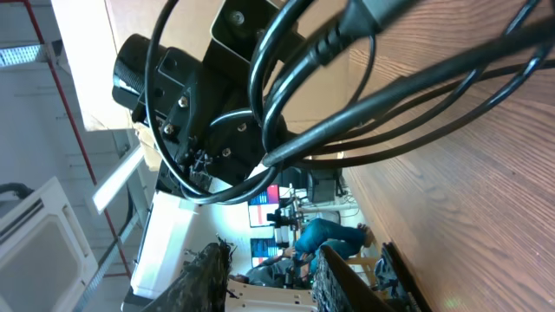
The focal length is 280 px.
Please tell me the depth of point (185, 48) as seen from the camera. A rough figure will do. Write numbers in words.
Eighty-three centimetres.

From where this photo was taken, how far away is point (26, 211)? A rough figure will do. Write numbers in words.
Two hundred twenty centimetres.

Not the pixel distance, the real one: how far is point (185, 48) from point (511, 191)? A rough figure will do. Write numbers in words.
Eighty-two centimetres.

More than 20 centimetres between the camera and point (511, 191)? Reply YES or NO.
YES.

Which one is closer up, point (104, 249) or point (252, 36)?
Point (252, 36).

